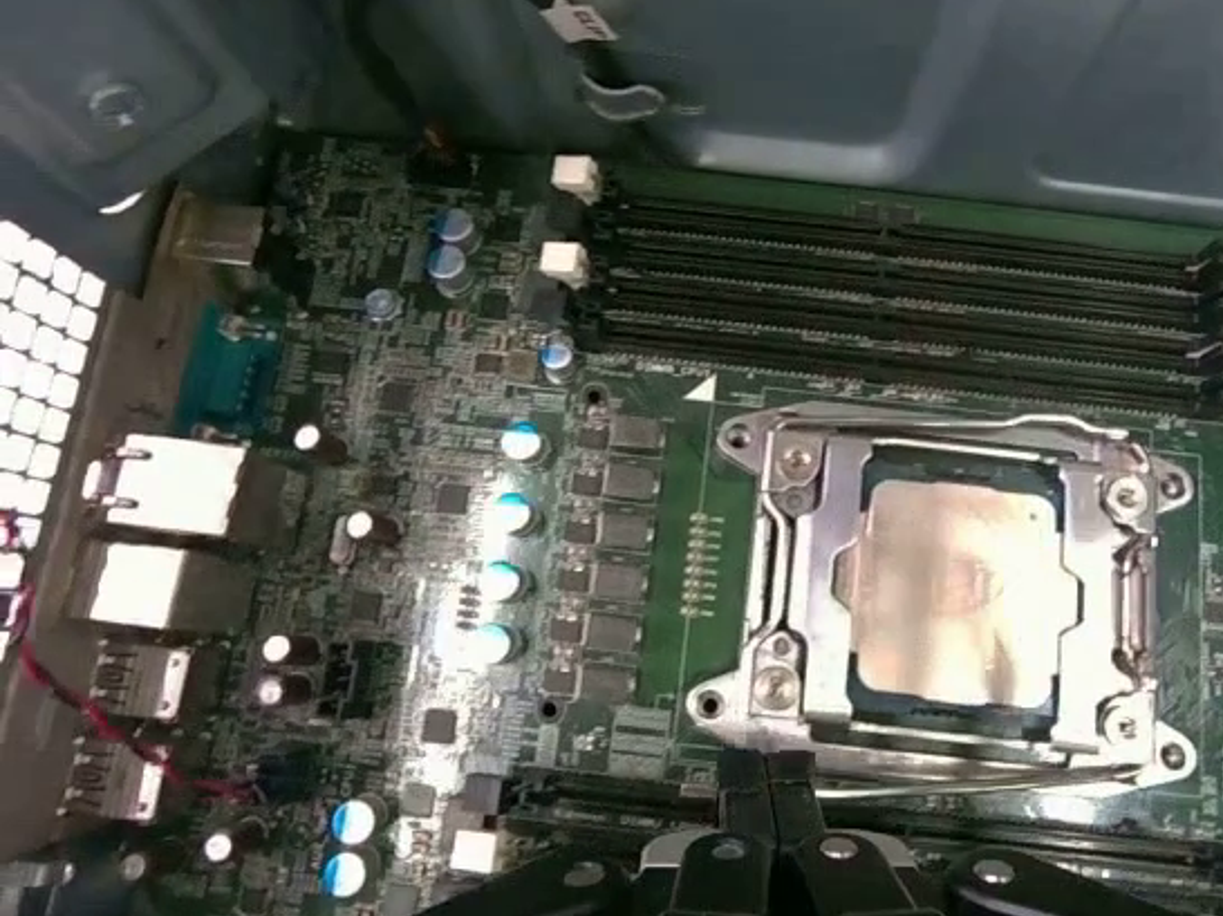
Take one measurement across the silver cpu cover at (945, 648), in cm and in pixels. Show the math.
Physical size: about 7.3 cm
Edges: (939, 778), (957, 420)
Size in the image = sqrt((957 - 939)^2 + (778 - 420)^2) = 358 px
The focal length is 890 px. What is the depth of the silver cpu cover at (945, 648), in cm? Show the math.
Distance = focal length * physical size / size in the image = 890 * 7.3 / 358 = 18.1 cm
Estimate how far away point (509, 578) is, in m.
0.176
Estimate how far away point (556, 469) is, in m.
0.189
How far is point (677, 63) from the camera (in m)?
0.178
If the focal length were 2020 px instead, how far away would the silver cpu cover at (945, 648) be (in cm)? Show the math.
Distance = focal length * physical size / size in the image = 2020 * 7.3 / 358 = 41.2 cm
